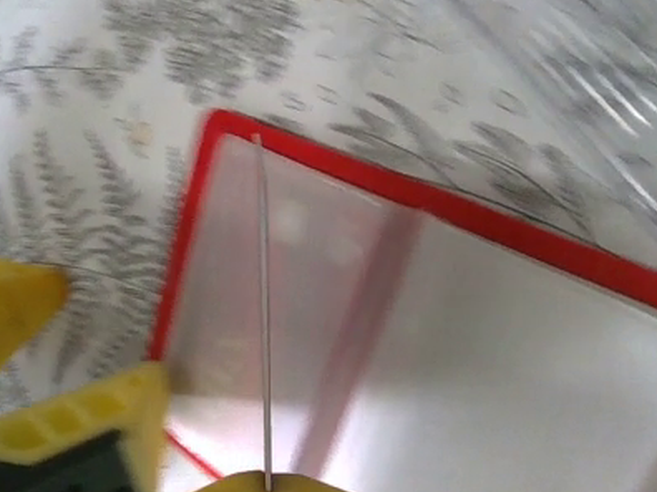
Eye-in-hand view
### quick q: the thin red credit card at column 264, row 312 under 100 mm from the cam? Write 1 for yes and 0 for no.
0

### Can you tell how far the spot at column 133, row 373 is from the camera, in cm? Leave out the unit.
18.4

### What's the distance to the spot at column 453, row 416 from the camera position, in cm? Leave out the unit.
15.3

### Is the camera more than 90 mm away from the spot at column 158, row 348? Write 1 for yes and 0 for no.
1

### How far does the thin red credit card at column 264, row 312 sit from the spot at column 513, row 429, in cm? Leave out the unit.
7.2

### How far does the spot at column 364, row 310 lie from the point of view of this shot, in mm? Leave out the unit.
164

